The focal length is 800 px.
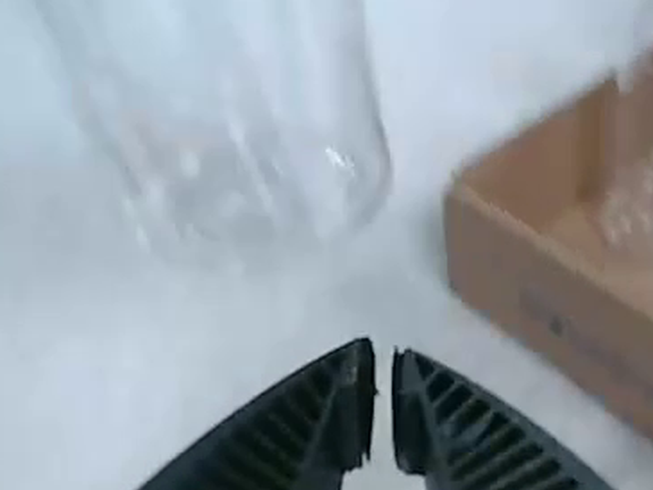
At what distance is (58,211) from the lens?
14.38 inches

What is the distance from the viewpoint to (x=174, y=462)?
10.4 centimetres

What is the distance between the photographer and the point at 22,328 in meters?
0.32

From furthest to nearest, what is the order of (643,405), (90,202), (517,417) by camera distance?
(90,202)
(643,405)
(517,417)

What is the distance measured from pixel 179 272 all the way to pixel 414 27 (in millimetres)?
209

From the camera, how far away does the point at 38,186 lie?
0.38 meters

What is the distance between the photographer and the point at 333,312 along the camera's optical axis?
0.986 ft

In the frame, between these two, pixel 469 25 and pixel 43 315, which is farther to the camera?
pixel 469 25

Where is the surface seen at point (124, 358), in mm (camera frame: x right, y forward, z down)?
(-71, 298, 41)

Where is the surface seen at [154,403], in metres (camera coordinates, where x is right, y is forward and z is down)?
(-0.058, 0.281, 0.054)

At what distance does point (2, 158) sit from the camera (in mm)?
405

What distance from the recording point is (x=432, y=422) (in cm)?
11.4

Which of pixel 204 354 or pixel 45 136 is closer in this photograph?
pixel 204 354

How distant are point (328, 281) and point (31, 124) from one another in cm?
19.9

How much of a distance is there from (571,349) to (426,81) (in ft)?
0.65

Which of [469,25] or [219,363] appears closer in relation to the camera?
[219,363]

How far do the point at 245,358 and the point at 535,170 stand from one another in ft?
0.42

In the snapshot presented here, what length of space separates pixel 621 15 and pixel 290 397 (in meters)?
0.39

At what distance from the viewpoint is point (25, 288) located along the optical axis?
33.1 centimetres

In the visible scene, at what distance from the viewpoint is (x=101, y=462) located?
26.8 cm

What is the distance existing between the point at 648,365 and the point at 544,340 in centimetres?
4.5

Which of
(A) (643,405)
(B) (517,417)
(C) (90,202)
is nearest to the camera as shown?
(B) (517,417)

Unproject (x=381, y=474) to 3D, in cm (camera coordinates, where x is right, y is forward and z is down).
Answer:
(1.7, 24.9, 7.1)
